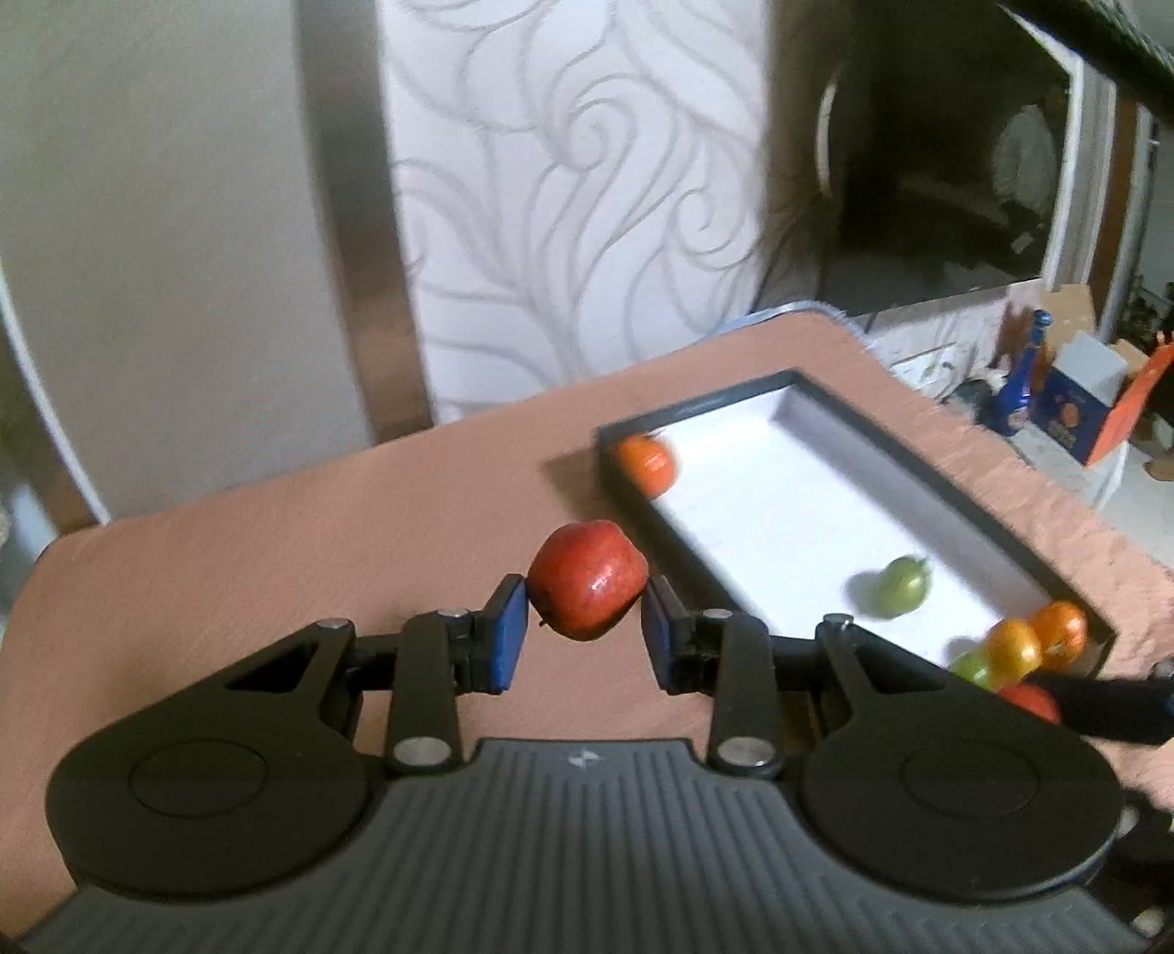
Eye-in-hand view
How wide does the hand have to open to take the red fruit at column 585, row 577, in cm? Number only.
2.8
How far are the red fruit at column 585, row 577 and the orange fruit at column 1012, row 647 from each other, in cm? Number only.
23.1
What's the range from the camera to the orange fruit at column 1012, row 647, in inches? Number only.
7.8
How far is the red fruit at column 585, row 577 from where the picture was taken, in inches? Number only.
5.2
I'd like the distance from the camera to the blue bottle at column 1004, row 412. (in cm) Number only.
100.0
